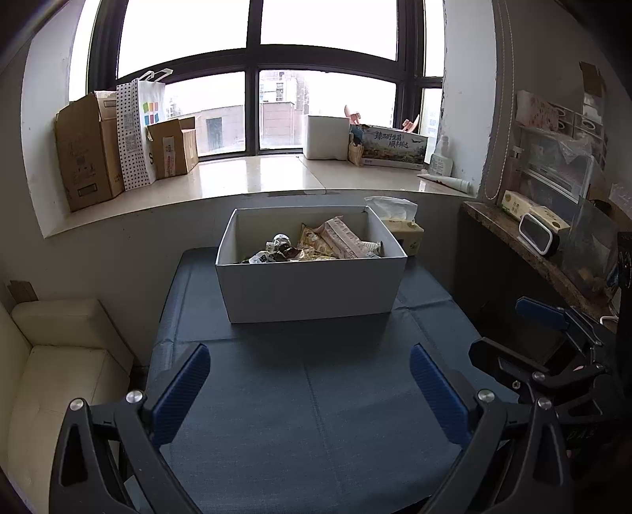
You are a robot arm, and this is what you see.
Distance between the point at (482, 392) and the point at (241, 205) please
(Unit: metres)
Answer:
0.566 meters.
For this photo, is the point at (247, 450) or the point at (340, 356) closer to the camera?
Answer:
The point at (247, 450).
How far away from the viewer does the point at (241, 205) sit, in metres?
Answer:
0.540 meters.
